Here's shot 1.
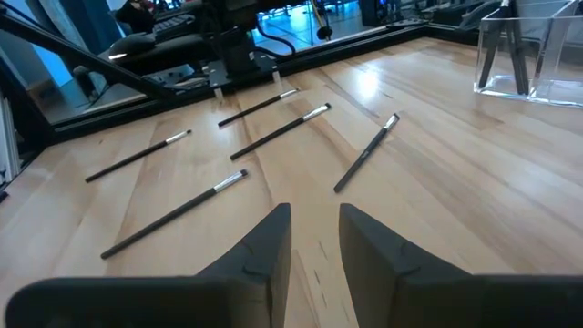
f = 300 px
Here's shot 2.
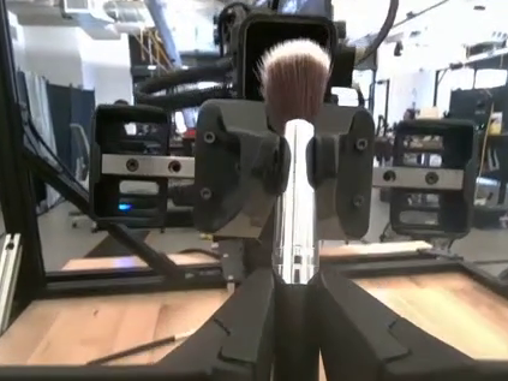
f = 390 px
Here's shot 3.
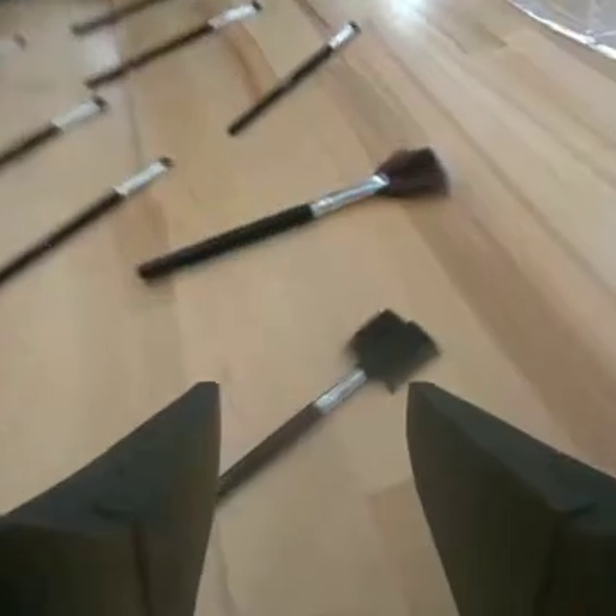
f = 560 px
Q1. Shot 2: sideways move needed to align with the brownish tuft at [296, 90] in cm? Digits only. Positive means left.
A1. -0.2

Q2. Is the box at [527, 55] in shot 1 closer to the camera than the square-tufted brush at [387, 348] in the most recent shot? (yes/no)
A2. no

